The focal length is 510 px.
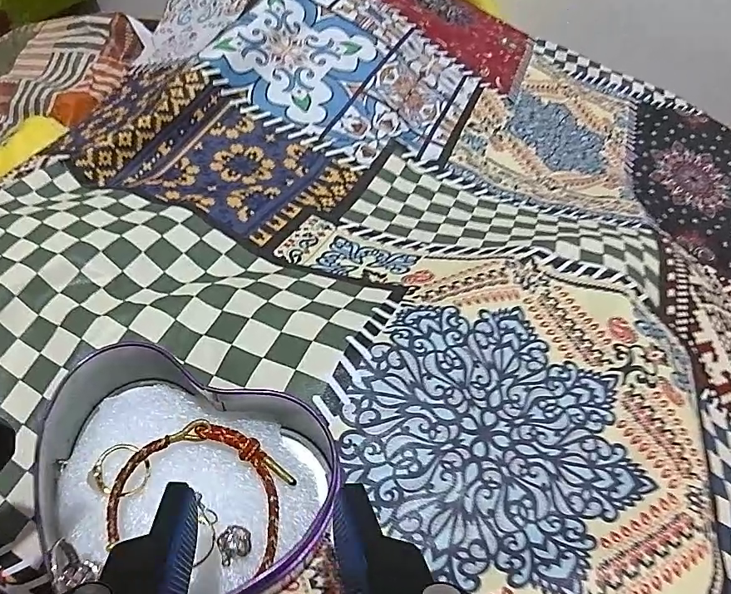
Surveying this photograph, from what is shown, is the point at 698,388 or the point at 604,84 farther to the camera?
the point at 604,84

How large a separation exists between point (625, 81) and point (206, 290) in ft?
1.908

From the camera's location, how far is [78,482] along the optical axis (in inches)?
5.57

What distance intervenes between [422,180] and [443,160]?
0.035 metres

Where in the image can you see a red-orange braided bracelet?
[224,434]

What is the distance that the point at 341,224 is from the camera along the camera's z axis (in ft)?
1.022

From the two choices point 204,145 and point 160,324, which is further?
point 204,145

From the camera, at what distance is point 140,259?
23.5 centimetres

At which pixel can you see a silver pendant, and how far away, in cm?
[234, 544], 13.6 cm

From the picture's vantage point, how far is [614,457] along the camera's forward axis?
7.22 inches

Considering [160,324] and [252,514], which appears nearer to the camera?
[252,514]

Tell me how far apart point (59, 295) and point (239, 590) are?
161mm

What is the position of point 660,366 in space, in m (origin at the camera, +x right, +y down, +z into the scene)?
(0.144, 0.027, 0.216)

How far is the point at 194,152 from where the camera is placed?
0.327 metres

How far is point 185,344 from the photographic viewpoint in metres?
0.205

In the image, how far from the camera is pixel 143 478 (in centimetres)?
14.7

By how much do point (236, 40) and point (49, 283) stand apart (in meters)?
0.246

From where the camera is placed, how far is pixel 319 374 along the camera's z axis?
7.76 inches

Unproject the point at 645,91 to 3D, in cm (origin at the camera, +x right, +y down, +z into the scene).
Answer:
(35.8, -26.2, 53.6)
